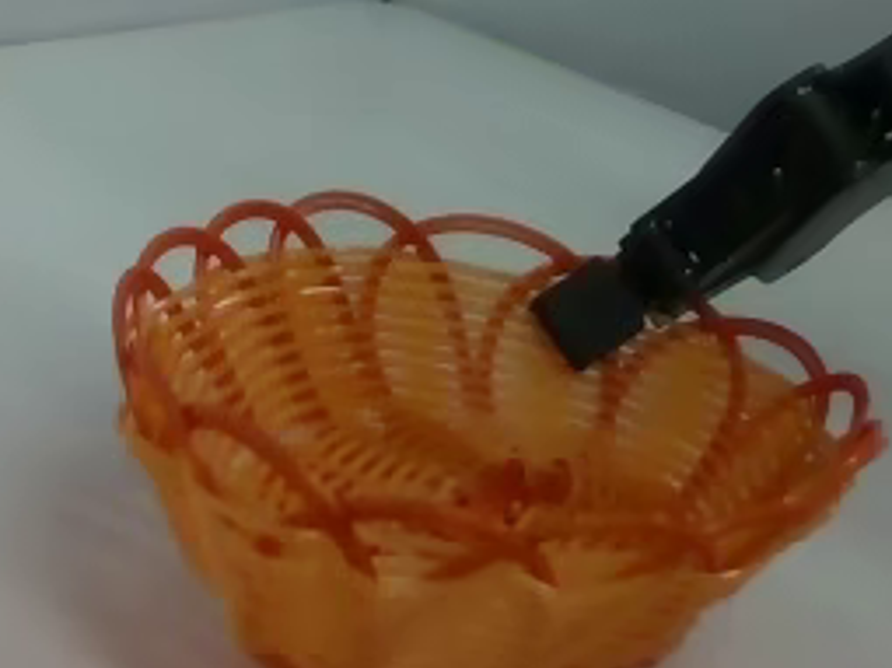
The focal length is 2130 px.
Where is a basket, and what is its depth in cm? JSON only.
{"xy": [439, 543], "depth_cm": 35.9}
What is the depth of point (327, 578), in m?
0.35
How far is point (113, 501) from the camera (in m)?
0.43
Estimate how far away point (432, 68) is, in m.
0.85
